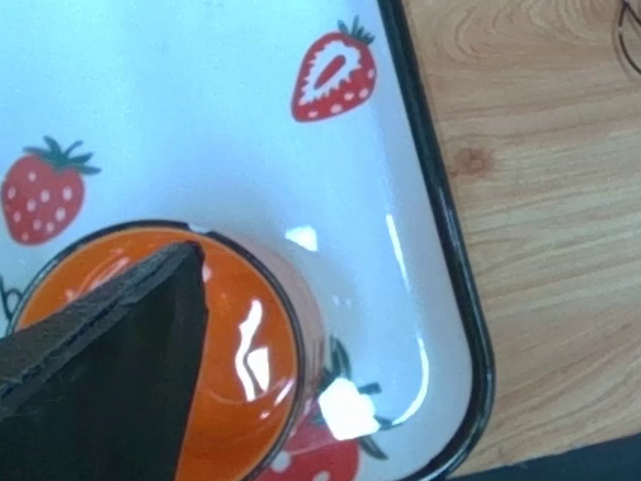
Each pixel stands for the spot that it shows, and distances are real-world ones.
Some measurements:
How far does the spot at pixel [39, 77] sit from the spot at pixel [181, 187]? Round it. Spell it out. Answer: Seven centimetres.
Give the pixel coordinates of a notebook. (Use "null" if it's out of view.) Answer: null
I need the actual distance from the strawberry-print tray located at [153, 6] to the spot at pixel [242, 466], not the on-screen one. Round it. Spell it out. (Use "null" if it's out of view.) Answer: Nineteen centimetres.
how far away is the spot at pixel [554, 302] from the camera in this shot
Round it. Spell it out. Answer: Thirty-seven centimetres.
